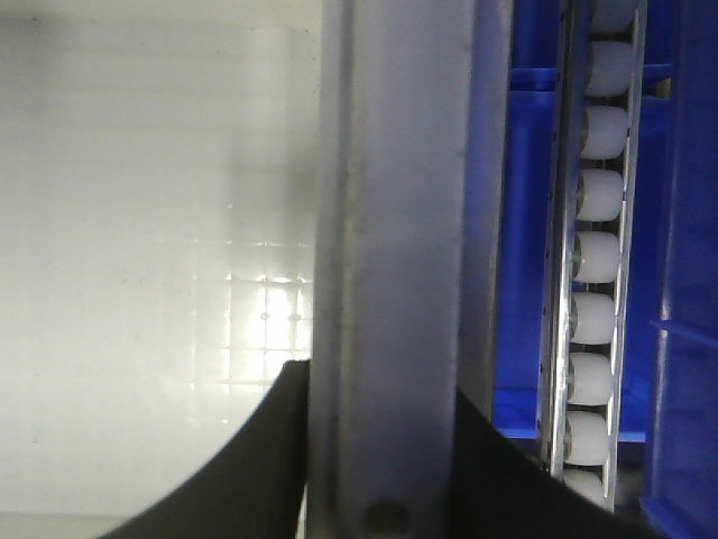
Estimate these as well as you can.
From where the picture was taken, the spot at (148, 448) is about 11.4 inches away.
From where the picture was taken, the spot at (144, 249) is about 11.1 inches away.
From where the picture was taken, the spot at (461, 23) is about 3.1 inches away.
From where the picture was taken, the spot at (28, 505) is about 11.5 inches away.
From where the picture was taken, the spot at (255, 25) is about 11.0 inches away.
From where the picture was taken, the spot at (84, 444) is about 11.4 inches away.
